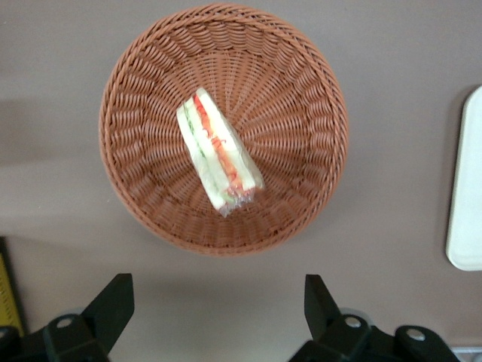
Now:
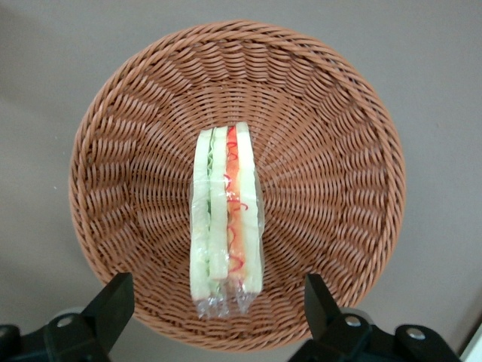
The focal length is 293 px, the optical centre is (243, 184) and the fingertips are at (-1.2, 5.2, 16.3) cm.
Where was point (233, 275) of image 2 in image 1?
[233, 183]
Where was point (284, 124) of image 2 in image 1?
[249, 81]
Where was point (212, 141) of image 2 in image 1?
[186, 112]
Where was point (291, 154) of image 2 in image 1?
[258, 102]
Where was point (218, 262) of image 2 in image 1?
[221, 180]
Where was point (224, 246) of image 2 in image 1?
[221, 170]
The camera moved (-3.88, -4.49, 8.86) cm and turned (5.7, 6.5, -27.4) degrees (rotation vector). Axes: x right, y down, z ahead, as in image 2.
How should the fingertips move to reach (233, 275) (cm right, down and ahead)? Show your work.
Match in image 1: (233, 183)
Lens distortion: small
With the camera's turn undone = (233, 183) rotated by (-5.7, -6.5, 27.4) degrees = (195, 199)
Parallax in y = 199 - 275 = -76 px
Pixels from centre = 199 - 184 = 15 px
Depth = (focal length * move down - pixels from centre * move ahead) / parallax = (293 * (-4.49) - 15 * 8.86) / (-76) = (-1315.57 - 132.9) / (-76) = -1448.47 / (-76) = 19.1 cm
Right of the camera = (x - centre x) * depth / focal length = (233 - 243) * 19.1 / 293 = -0.7 cm
Down from the camera = (y - centre y) * depth / focal length = (275 - 184) * 19.1 / 293 = 5.9 cm
Offset = (right, down, depth) - fingertips = (-0.7, 5.9, 19.1) - (-1.2, 5.2, 16.3) = (0.5, 0.7, 2.8) cm
Would closing now pinch that exact spot? no
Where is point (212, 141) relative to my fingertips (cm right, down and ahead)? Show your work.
Match in image 1: (186, 112)
Lens distortion: small
With the camera's turn undone = (186, 112) rotated by (-5.7, -6.5, 27.4) degrees = (187, 114)
Parallax in y = 114 - 141 = -27 px
Pixels from centre = 114 - 184 = -70 px
Depth = (focal length * move down - pixels from centre * move ahead) / parallax = (293 * (-4.49) - (-70) * 8.86) / (-27) = (-1315.57 - (-620.2)) / (-27) = -695.37 / (-27) = 25.8 cm
Right of the camera = (x - centre x) * depth / focal length = (212 - 243) * 25.8 / 293 = -2.7 cm
Down from the camera = (y - centre y) * depth / focal length = (141 - 184) * 25.8 / 293 = -3.8 cm
Offset = (right, down, depth) - fingertips = (-2.7, -3.8, 25.8) - (-1.2, 5.2, 16.3) = (-1.5, -9.0, 9.5) cm
Would closing now pinch that exact spot? no
